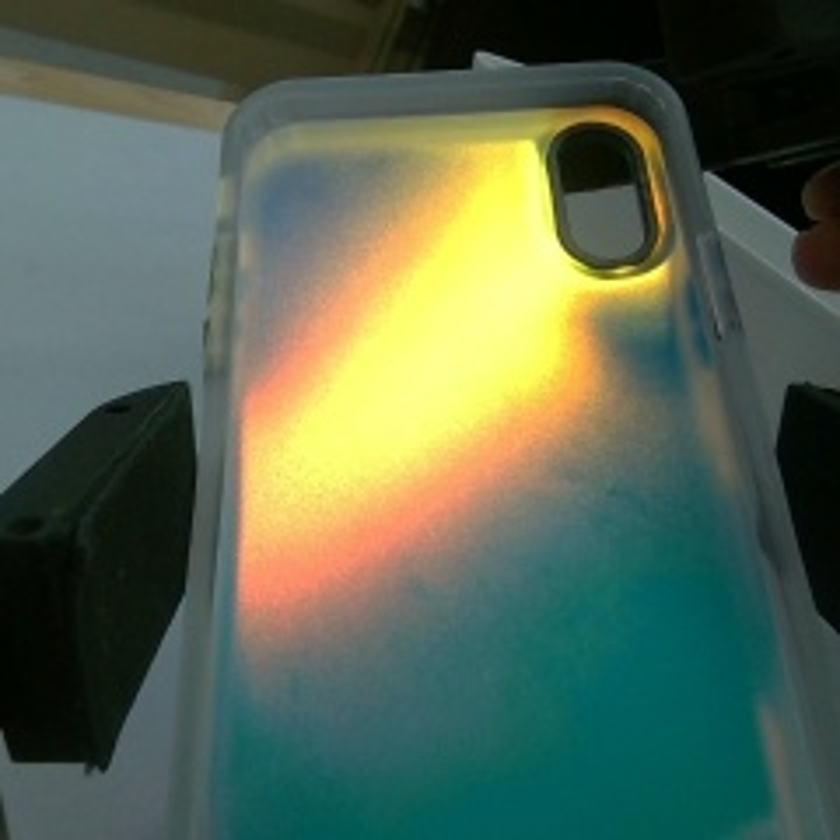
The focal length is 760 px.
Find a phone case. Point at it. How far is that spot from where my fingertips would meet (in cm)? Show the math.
Where the fingertips would meet: at (474, 434), depth ≈ 11.2 cm
Phone case: at (491, 649), depth ≈ 7.7 cm
Forward = object depth − fingertip depth = 7.7 − 11.2 = -3.5 cm
Right of the fingertips ≈ -0.1 cm
Down from the fingertips ≈ 2.1 cm
Distance = √(forward² + right² + down²) = √((-3.5)² + (-0.1)² + 2.1²) = 4.1 cm
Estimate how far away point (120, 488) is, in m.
0.07
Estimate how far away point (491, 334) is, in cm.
9.3
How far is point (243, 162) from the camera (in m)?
0.11
